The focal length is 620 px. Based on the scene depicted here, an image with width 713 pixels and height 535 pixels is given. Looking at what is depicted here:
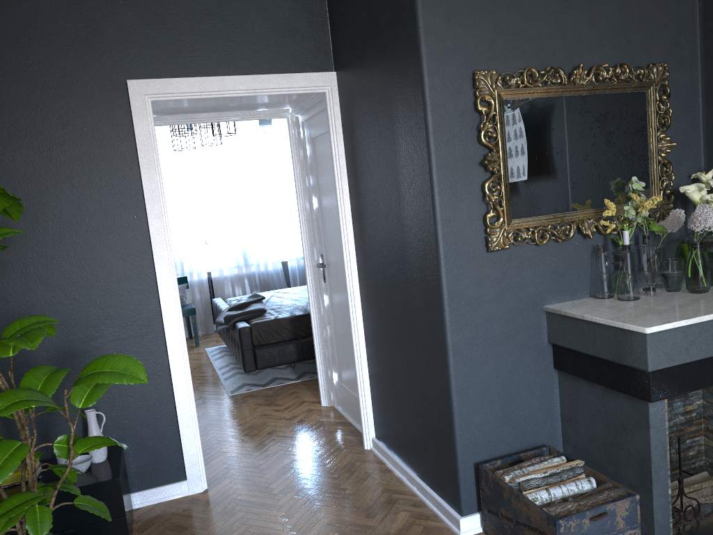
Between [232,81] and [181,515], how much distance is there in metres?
2.33

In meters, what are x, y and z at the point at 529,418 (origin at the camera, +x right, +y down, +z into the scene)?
(0.80, 0.65, 2.87)

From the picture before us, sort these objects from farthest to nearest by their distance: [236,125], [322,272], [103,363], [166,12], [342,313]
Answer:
[236,125]
[322,272]
[342,313]
[166,12]
[103,363]

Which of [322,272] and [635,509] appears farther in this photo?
[322,272]

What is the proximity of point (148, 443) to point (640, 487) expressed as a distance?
2473 millimetres

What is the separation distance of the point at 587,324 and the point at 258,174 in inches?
237

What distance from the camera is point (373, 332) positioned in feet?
11.7

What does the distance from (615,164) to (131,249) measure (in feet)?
8.12

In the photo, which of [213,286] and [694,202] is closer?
[694,202]

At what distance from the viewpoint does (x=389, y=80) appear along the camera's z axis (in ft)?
9.39

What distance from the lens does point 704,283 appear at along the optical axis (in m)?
2.71

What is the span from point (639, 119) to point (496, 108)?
78 centimetres

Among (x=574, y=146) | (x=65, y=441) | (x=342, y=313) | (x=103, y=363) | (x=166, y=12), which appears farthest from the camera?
(x=342, y=313)

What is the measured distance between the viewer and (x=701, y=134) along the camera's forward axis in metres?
3.06

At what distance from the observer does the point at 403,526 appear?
291 cm

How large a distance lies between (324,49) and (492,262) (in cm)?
168

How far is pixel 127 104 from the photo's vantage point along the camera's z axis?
3.23 metres

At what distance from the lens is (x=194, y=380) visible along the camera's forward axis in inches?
231

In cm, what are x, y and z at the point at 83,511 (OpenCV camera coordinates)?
(-125, 107, 283)

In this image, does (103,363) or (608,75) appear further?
(608,75)

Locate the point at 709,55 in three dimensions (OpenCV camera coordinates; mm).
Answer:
(1694, -1066, 2966)

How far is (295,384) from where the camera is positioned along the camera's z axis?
5382 mm

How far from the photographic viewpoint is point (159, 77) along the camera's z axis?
3267 mm
